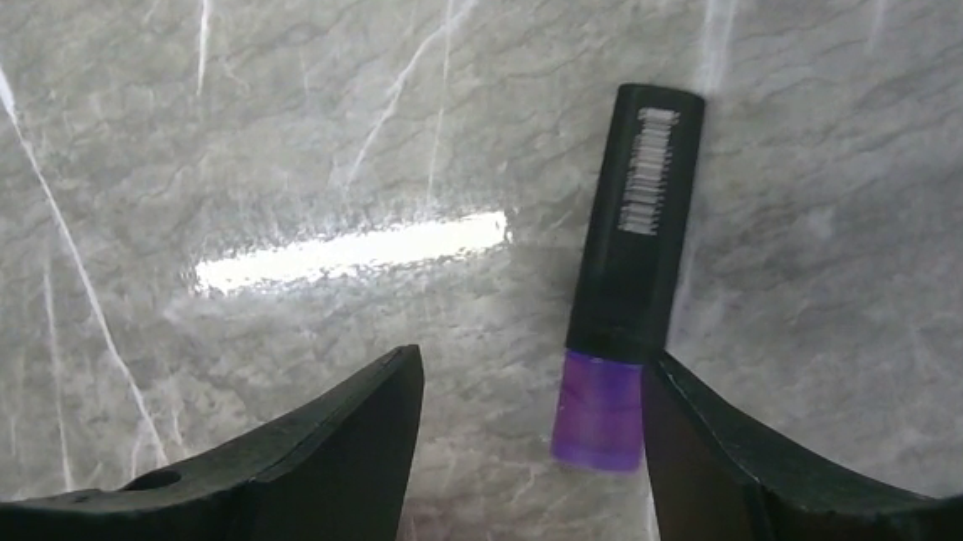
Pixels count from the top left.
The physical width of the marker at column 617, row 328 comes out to 2.6cm.
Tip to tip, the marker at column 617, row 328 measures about 10.5cm.
